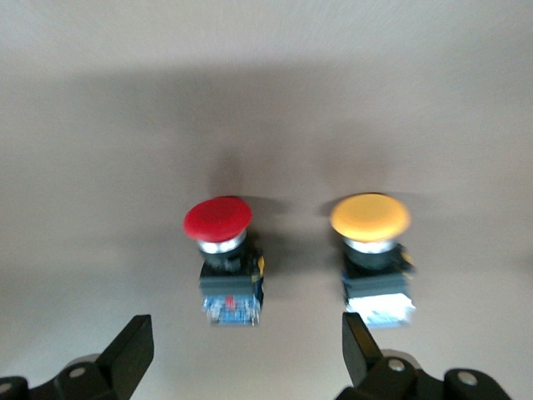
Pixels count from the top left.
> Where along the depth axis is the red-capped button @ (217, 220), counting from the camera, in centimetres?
Depth: 16.9 centimetres.
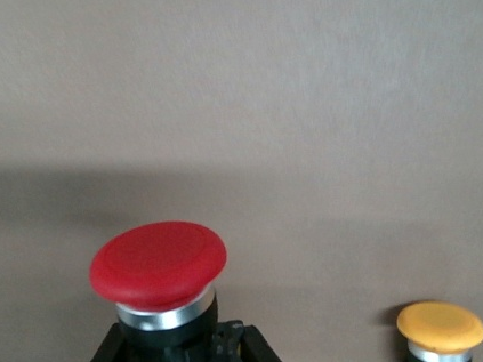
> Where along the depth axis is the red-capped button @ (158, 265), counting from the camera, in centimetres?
Depth: 11.7 centimetres.
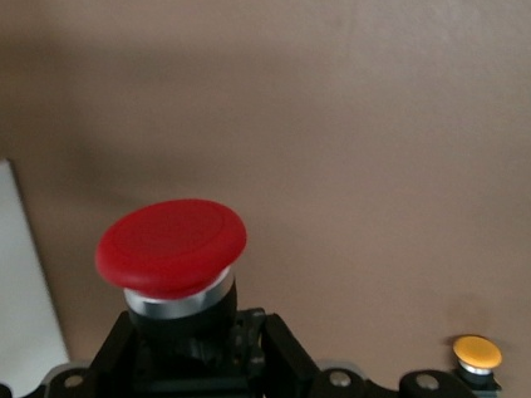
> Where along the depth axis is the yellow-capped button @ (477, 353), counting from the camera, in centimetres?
Depth: 43.4 centimetres.
